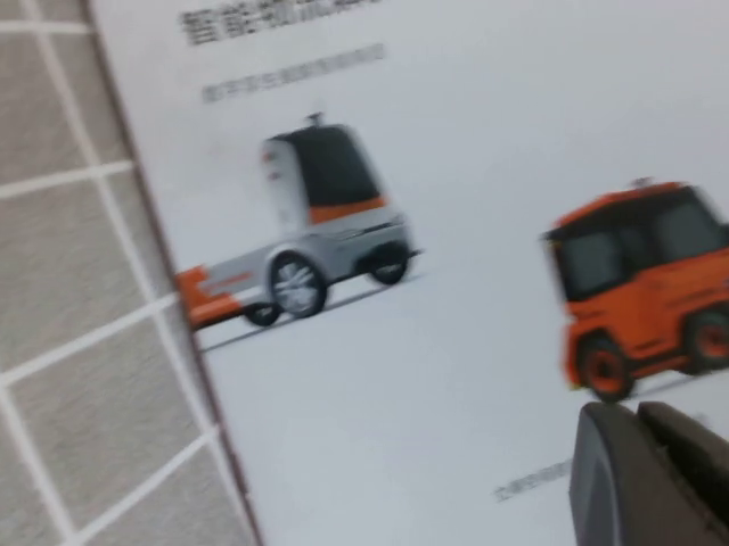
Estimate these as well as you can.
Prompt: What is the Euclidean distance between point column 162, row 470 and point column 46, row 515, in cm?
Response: They're about 3.7 centimeters apart.

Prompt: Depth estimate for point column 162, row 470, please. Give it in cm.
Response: It's about 20.3 centimeters away.

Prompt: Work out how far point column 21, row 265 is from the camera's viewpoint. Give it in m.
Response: Close to 0.186 meters.

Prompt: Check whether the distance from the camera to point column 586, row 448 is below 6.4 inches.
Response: yep

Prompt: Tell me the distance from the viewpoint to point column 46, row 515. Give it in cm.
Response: Estimated at 17.2 centimeters.

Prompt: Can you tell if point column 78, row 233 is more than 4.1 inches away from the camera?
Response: yep

